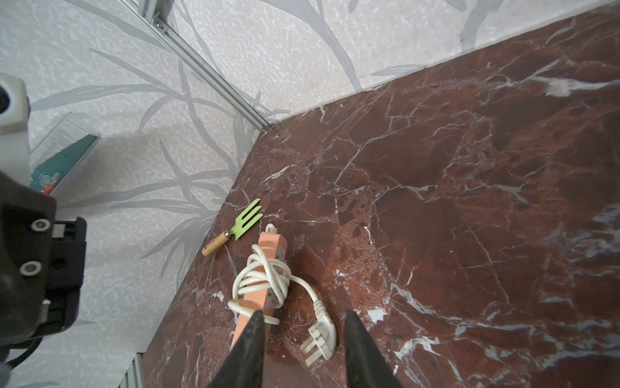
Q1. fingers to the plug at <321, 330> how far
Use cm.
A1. about 18.1cm

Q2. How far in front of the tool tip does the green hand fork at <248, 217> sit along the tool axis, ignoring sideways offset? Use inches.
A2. about 14.8in

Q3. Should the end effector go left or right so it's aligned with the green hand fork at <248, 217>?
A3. left

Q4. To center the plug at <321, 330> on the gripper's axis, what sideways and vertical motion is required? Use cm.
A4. 2.0cm right, 15.2cm down

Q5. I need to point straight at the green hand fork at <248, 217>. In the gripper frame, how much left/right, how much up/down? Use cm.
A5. 13.2cm left, 18.6cm down

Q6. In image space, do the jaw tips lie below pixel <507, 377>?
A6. no

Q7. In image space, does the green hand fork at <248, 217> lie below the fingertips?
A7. no

